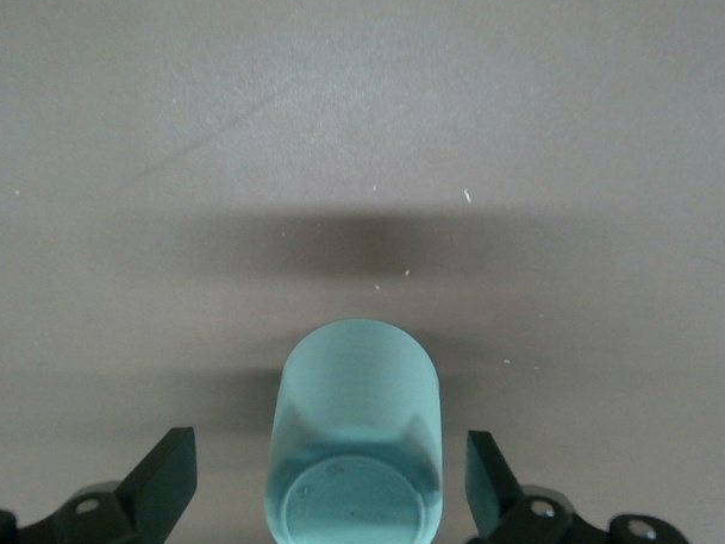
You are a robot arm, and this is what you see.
I want to know how far pixel column 245, row 69 is from the camera. Measure in millimeters. Roughly is fine. 192 mm
Please determine whether pixel column 567, row 39 is closer to the camera than pixel column 667, row 439. Yep
Tell me how far into the scene pixel column 611, row 212 sits, measured from the camera. Measure in millimeters. Roughly is fine. 201 mm
What's the straight distance from pixel column 674, row 233 over to pixel column 355, row 223 (millimeters)? Roughly is fine. 143 mm
In this picture, how far from the camera is pixel column 355, row 223 (millimeters)? Roughly is fine. 204 mm
Say the depth of pixel column 168, row 421. Measure in millimeters. Roughly is fine. 226 mm
How far into the scene is pixel column 674, row 233, counting from the camera (millimeters)? Roughly is fine. 203 mm
